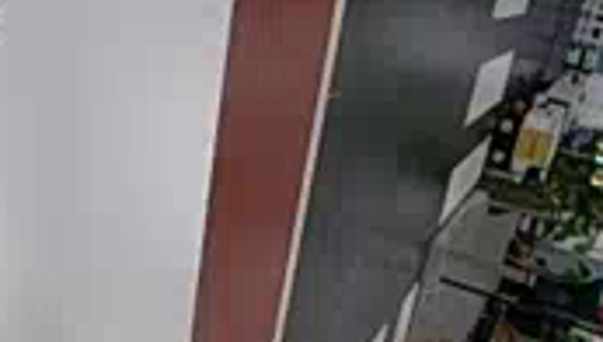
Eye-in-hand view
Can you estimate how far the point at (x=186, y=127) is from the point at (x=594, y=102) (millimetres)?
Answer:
The distance from the point at (x=594, y=102) to the point at (x=186, y=127) is 10959 millimetres.
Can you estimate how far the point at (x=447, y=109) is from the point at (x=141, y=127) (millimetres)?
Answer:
The distance from the point at (x=141, y=127) to the point at (x=447, y=109) is 5148 millimetres.
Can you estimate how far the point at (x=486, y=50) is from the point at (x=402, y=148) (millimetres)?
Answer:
The distance from the point at (x=402, y=148) to the point at (x=486, y=50) is 2009 millimetres.
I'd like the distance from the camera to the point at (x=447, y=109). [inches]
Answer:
Relative to the camera, the point at (x=447, y=109) sits at a depth of 215 inches.
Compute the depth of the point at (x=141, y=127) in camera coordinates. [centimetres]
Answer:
The point at (x=141, y=127) lies at roughly 45 centimetres from the camera.
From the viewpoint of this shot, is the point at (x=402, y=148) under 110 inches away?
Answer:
No.
